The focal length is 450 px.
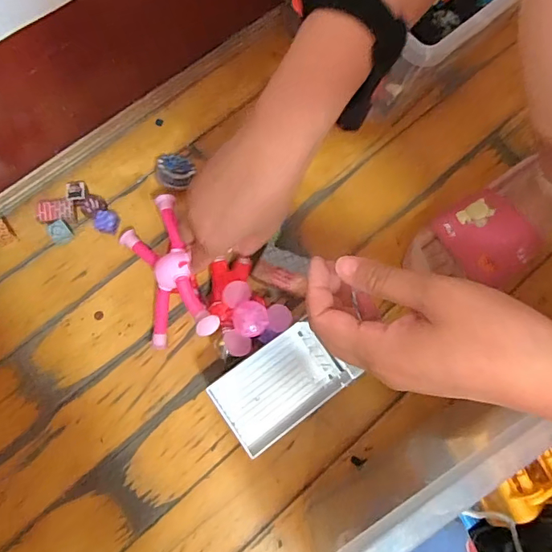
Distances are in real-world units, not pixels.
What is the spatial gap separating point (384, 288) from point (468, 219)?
0.289m

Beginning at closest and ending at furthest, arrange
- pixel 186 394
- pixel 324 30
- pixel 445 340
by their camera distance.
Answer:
pixel 445 340
pixel 324 30
pixel 186 394

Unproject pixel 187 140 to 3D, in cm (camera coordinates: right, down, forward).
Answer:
(-11.1, -17.0, 55.9)

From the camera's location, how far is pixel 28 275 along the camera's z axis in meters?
0.493

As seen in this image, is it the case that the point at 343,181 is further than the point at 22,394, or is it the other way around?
the point at 343,181

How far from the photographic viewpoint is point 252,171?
0.315 meters

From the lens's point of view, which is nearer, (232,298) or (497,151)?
(232,298)

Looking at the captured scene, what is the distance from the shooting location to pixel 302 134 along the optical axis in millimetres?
305

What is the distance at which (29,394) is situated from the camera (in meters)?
0.467

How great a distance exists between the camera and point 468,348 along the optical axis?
222 millimetres

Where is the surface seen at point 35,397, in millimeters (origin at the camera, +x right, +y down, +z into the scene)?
(-253, 127, 466)

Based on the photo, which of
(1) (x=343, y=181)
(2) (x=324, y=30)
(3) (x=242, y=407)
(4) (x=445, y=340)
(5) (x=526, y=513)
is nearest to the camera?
(4) (x=445, y=340)

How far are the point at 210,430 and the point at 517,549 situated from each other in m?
0.277

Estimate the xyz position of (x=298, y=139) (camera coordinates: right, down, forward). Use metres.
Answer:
(0.015, -0.092, 0.305)

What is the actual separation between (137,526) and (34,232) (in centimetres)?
33.9

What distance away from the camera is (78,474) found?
17.86 inches

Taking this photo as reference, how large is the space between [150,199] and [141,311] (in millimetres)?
138

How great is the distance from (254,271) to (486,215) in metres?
0.249

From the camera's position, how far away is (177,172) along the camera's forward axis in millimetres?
498

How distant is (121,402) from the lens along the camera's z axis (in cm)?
47.5

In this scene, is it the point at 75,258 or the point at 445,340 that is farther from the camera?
the point at 75,258

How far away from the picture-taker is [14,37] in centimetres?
36.1

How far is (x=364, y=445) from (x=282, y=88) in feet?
1.189
